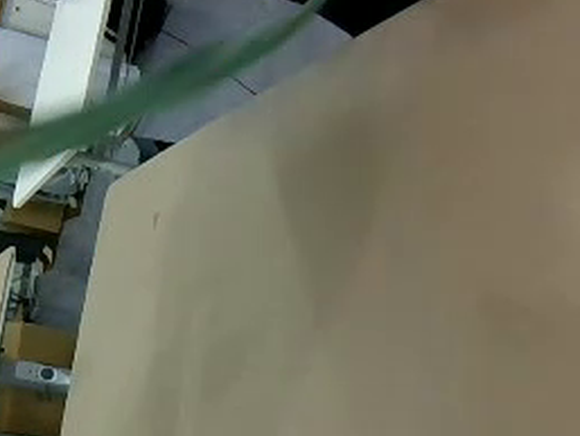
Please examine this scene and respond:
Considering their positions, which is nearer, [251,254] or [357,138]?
[357,138]

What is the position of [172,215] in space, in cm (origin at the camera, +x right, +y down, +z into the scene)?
(-14.6, -0.4, 102.5)

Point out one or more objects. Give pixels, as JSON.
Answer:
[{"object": "towel", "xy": [89, 114]}]

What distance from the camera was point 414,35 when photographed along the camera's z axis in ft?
2.204

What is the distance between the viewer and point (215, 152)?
96.8 centimetres

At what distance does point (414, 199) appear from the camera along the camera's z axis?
61.3 centimetres

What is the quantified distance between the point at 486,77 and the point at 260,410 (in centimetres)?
34.8

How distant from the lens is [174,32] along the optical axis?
3759 mm

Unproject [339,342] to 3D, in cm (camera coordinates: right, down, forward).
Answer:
(4.0, 9.7, 64.3)

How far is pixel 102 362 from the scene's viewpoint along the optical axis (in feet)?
3.627

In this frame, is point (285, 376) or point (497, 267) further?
point (285, 376)

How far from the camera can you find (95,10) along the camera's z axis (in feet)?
5.975

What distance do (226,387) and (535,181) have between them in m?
0.396

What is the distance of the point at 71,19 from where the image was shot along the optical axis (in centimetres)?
202.1

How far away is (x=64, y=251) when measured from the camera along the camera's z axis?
514.7 cm

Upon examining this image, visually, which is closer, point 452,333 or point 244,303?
point 452,333

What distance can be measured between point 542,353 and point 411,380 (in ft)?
0.386
